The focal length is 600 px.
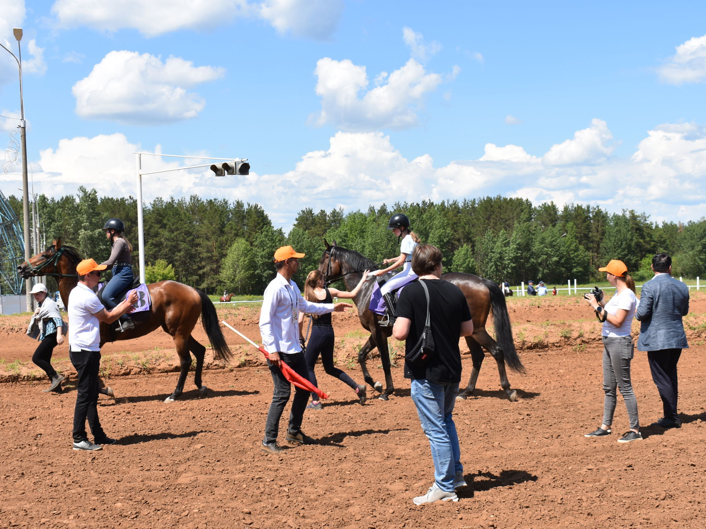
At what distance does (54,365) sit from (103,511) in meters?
7.94

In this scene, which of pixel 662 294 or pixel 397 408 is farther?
pixel 397 408

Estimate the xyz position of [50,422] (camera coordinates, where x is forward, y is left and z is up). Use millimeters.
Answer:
(8650, 4337, -2262)

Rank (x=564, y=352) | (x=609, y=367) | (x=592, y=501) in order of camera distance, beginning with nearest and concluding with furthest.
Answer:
(x=592, y=501) → (x=609, y=367) → (x=564, y=352)

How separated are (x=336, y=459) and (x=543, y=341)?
9.74 meters

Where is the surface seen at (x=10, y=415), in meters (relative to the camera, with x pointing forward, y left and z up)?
(9.11, 5.17, -2.28)

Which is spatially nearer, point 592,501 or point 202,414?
point 592,501

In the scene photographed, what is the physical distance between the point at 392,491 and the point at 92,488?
9.41 ft

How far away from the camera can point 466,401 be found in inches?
370

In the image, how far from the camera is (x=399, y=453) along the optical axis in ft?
21.6

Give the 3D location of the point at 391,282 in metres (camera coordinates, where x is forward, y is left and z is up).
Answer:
(9.65, -0.62, -0.29)

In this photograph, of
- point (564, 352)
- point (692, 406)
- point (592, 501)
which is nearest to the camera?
point (592, 501)

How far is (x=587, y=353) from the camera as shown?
45.9 ft

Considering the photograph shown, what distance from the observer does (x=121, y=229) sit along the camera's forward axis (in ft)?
32.9

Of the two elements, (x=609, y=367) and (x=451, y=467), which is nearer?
(x=451, y=467)

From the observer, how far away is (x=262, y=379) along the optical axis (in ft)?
39.0

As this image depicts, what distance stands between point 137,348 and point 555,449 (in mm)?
12514

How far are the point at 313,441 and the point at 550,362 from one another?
293 inches

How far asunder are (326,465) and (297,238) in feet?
239

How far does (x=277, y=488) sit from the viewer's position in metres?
5.60

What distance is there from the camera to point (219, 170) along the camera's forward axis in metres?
19.5

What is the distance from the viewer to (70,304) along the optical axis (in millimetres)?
7027

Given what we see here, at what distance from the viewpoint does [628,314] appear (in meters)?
6.64
